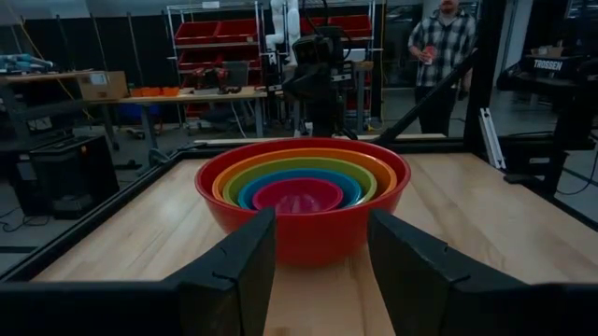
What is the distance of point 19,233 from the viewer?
7.006 feet

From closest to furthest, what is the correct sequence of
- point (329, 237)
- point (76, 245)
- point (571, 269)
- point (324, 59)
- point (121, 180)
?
point (329, 237), point (571, 269), point (76, 245), point (324, 59), point (121, 180)

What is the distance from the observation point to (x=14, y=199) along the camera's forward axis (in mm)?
2719

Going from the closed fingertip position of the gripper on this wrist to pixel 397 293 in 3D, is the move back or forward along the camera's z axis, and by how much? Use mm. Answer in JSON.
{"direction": "back", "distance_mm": 27}

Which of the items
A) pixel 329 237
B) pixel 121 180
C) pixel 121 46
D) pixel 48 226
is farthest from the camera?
pixel 121 46

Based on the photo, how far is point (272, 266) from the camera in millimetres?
93

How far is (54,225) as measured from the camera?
7.282ft

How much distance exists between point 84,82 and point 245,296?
355.7 centimetres

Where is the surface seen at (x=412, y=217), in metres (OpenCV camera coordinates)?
(0.171, 0.071, 0.465)

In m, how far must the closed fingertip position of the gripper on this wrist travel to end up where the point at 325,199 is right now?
0.300

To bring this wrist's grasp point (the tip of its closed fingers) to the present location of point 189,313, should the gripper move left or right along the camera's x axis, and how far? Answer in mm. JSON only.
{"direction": "left", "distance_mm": 24}

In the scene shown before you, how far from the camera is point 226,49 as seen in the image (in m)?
4.033

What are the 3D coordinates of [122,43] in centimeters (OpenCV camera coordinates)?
(-249.0, -177.9, 418.0)

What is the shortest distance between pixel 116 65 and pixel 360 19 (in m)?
3.481

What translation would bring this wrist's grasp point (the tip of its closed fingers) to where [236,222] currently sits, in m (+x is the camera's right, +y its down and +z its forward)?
(-0.071, 0.030, 0.178)

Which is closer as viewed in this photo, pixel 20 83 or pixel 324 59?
pixel 324 59

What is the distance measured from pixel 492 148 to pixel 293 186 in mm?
501

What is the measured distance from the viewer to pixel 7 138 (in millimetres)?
2901

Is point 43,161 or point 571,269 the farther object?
point 43,161

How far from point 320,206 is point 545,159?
28.45 inches

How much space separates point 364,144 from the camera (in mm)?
445

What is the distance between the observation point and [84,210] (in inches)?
93.59

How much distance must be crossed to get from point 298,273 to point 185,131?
4.281m

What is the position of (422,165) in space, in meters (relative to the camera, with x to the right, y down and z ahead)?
(0.270, -0.011, 0.671)

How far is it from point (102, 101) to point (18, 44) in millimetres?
2454

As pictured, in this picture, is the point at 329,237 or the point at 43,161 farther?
the point at 43,161

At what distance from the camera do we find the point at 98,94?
9.485ft
